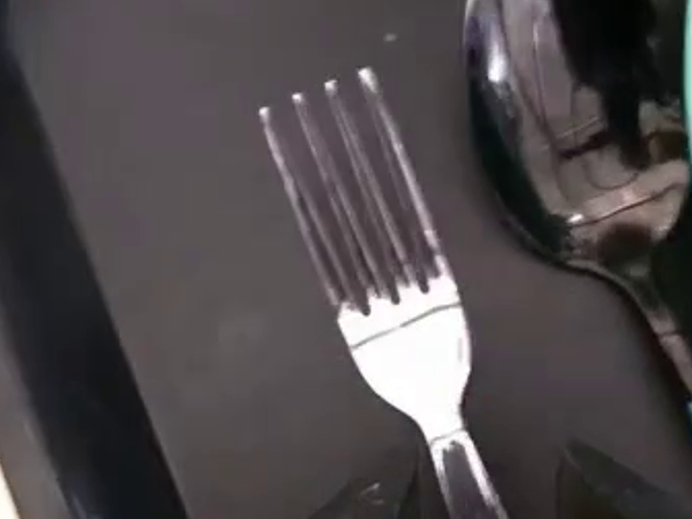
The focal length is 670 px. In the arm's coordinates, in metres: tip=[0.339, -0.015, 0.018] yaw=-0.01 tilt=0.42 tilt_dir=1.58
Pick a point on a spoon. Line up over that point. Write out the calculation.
Spoon: pixel (571, 128)
Spot straight below the gripper: (472, 463)
Error right in the picture: about 0.018 m
Error up in the picture: about 0.064 m
Picture right, in the arm's axes = (cos(yaw), sin(yaw)) = (cos(-0.01), sin(-0.01)) = (1.000, -0.010)
Picture up, in the arm's axes = (-sin(yaw), cos(yaw)) = (0.010, 1.000)
Move = error right * picture right + error up * picture up = 0.018 * (1.000, -0.010) + 0.064 * (0.010, 1.000) = (0.019, 0.064) m
New position = tip + move = (0.339, -0.015) + (0.019, 0.064) = (0.358, 0.049) m
Length of the move = sqrt(0.019^2 + 0.064^2) = 0.067 m
Lined up before moving (within 0.02 m)? 0.067 >= 0.02, so no
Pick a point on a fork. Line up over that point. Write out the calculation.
Fork: pixel (375, 252)
Spot straight below the gripper: (472, 463)
Error right in the picture: about -0.019 m
Error up in the picture: about 0.044 m
Picture right, in the arm's axes = (cos(yaw), sin(yaw)) = (cos(-0.01), sin(-0.01)) = (1.000, -0.010)
Picture up, in the arm's axes = (-sin(yaw), cos(yaw)) = (0.010, 1.000)
Move = error right * picture right + error up * picture up = -0.019 * (1.000, -0.010) + 0.044 * (0.010, 1.000) = (-0.019, 0.044) m
New position = tip + move = (0.339, -0.015) + (-0.019, 0.044) = (0.320, 0.029) m
Length of the move = sqrt((-0.019)^2 + 0.044^2) = 0.048 m
Lined up before moving (within 0.02 m)? 0.048 >= 0.02, so no
